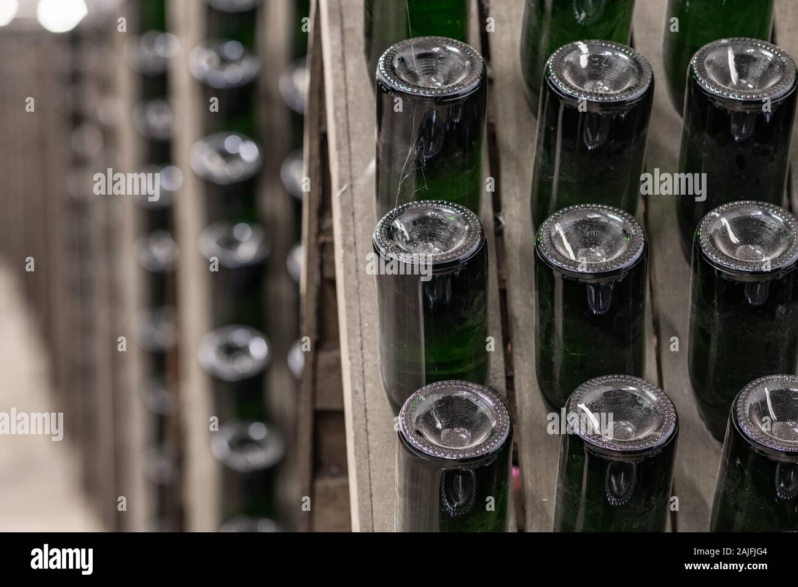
the point at (783,122) distance from the dark green bottle near (430,296): 0.33 m
the dark green bottle near (430,296) observed depth: 1.41 m
the point at (783,122) distance to camera: 1.48 m
camera depth of the point at (690,152): 1.53 m
the point at (471,157) depth (from camera): 1.52 m
distance camera to the point at (418,186): 1.51 m
